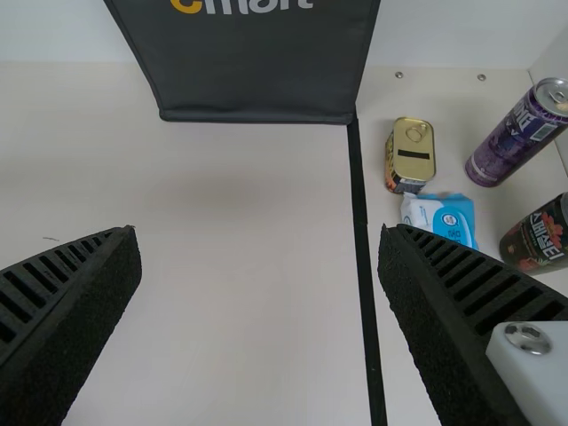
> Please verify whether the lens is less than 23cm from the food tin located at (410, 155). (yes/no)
no
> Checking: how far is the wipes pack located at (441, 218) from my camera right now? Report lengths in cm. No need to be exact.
42
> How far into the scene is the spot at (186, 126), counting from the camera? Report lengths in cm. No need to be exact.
54
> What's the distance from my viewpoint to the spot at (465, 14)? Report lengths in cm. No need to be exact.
52
